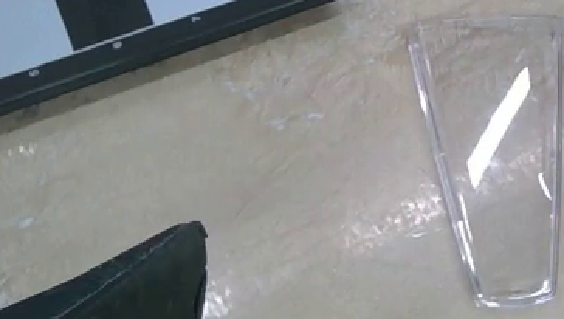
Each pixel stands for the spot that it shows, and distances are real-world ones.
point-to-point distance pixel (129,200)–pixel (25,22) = 9 centimeters.
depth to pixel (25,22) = 31 centimeters.
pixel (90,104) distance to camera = 33 centimeters.
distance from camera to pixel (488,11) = 33 centimeters.
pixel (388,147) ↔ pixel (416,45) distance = 5 centimeters.
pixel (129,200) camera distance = 32 centimeters.
